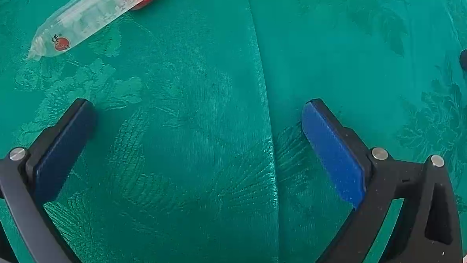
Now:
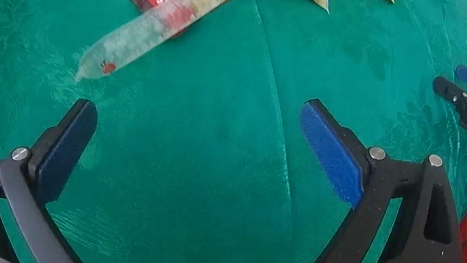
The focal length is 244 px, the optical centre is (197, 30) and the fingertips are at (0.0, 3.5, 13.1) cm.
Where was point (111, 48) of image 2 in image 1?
[66, 23]
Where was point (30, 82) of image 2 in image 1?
out of view
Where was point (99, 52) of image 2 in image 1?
[52, 27]
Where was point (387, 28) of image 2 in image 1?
out of view
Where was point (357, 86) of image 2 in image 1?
[369, 62]
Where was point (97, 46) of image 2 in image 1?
[51, 21]
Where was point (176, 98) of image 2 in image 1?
[136, 76]
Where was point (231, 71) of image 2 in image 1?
[204, 44]
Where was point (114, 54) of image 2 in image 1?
[69, 29]
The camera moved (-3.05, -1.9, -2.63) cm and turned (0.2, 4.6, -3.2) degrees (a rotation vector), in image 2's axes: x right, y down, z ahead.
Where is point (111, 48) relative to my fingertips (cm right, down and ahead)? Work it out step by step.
Same point in image 1: (66, 23)
Lens distortion: too large to triangulate
Estimated depth ≈ 14.1 cm
Right of the camera ≈ -5.2 cm
Down from the camera ≈ 1.1 cm
From the fingertips = (right, down, depth) − fingertips = (-5.2, 1.1, 14.1) − (0.0, 3.5, 13.1) = (-5.2, -2.4, 1.0) cm
Would closing now pinch that exact spot? no
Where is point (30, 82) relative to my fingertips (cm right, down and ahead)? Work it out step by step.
Same point in image 1: out of view, so can't triangulate
Estimated depth ≈ 13.9 cm
Right of the camera ≈ -11.7 cm
Down from the camera ≈ 3.6 cm
From the fingertips = (right, down, depth) − fingertips = (-11.7, 3.6, 13.9) − (0.0, 3.5, 13.1) = (-11.7, 0.1, 0.8) cm
Would closing now pinch that exact spot? no
